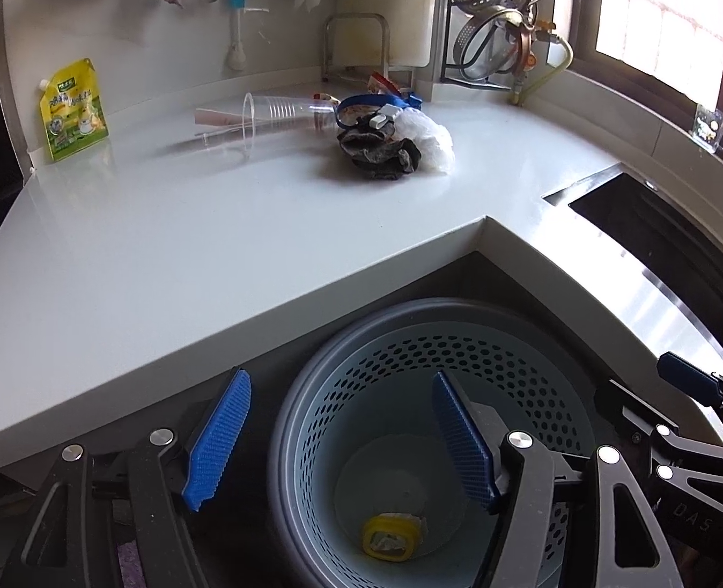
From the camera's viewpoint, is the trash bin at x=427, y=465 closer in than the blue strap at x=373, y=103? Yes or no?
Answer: No.
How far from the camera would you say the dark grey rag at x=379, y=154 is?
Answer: 27.1 cm.
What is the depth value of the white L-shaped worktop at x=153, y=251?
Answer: 20.1 cm.
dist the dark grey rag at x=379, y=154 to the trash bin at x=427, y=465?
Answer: 35.8 cm.
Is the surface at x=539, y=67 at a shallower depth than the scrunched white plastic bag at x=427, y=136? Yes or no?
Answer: No.
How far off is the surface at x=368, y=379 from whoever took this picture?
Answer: 30.2 cm.
